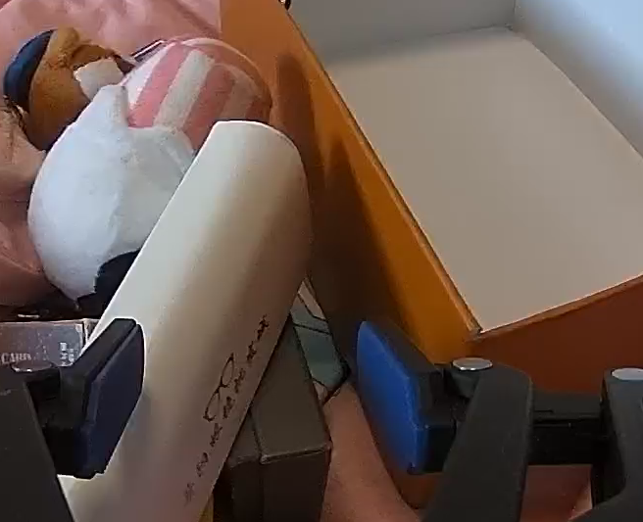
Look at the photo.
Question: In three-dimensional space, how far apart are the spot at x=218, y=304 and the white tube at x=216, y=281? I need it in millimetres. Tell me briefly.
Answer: About 6 millimetres, straight-line.

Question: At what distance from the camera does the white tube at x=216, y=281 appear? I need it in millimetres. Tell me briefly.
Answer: Around 199 millimetres.

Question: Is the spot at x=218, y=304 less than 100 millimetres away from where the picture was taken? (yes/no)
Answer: no

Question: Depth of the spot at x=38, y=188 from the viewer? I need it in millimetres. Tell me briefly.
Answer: Estimated at 256 millimetres.

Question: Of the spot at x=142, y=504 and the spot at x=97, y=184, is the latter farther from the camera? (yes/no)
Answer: yes

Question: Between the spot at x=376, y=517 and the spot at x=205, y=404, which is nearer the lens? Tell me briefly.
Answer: Going with the spot at x=205, y=404.

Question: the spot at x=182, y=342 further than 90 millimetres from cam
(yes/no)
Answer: yes

